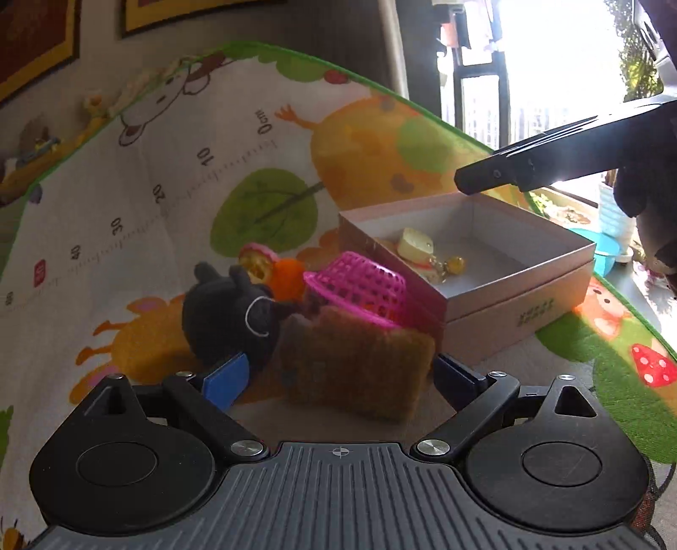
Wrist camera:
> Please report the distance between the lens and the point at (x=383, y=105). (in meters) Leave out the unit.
0.469
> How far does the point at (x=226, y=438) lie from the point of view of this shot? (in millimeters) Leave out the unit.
64
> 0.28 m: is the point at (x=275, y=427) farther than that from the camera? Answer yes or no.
no
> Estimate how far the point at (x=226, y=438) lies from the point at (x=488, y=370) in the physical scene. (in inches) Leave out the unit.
8.0
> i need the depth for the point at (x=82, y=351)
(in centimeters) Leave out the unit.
24.8
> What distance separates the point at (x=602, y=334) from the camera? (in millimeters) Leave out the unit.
216
